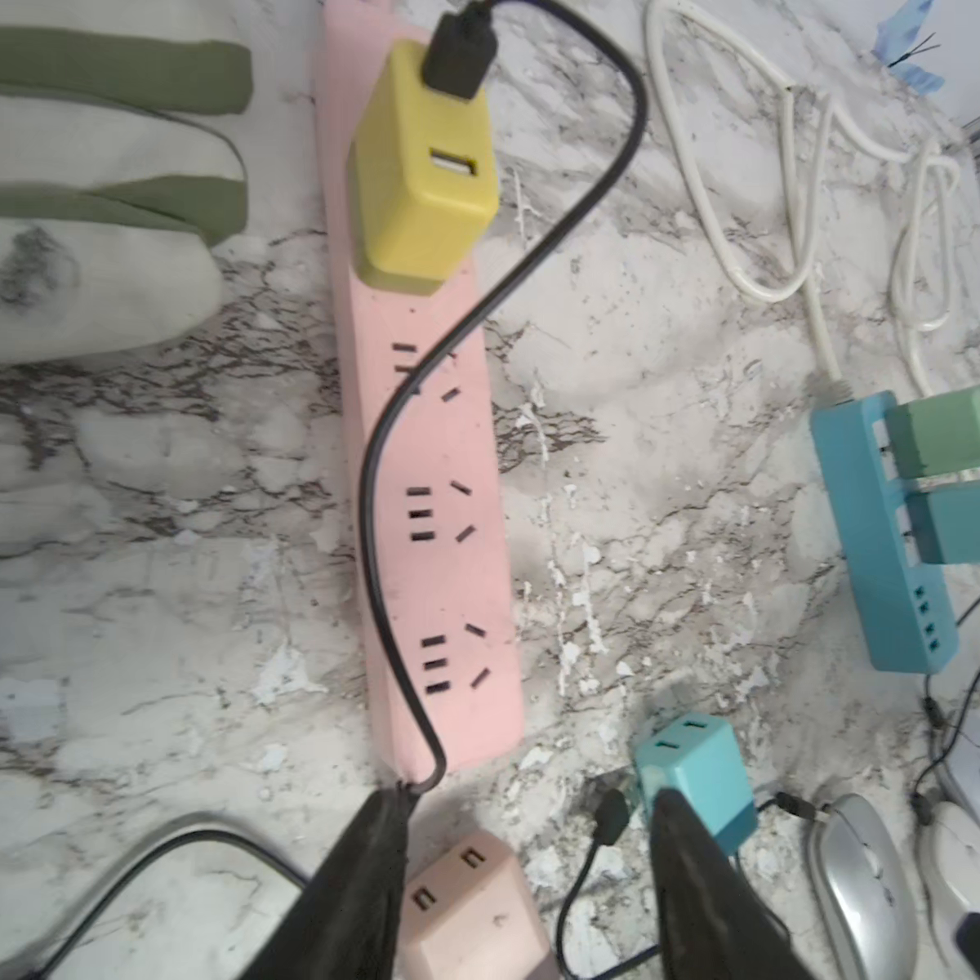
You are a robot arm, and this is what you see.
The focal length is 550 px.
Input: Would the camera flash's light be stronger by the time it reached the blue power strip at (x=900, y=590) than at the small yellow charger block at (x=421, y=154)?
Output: No
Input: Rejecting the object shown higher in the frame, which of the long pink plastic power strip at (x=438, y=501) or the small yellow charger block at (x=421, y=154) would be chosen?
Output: The long pink plastic power strip
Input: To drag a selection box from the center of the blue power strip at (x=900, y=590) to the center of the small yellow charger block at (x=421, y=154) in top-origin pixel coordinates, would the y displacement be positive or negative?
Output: Negative
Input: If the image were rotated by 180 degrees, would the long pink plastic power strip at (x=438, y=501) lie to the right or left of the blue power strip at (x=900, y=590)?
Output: Right
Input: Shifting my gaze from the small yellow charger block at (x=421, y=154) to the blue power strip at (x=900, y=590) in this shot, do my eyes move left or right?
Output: Right
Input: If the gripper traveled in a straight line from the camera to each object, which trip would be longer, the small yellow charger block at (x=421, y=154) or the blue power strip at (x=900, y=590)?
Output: The blue power strip
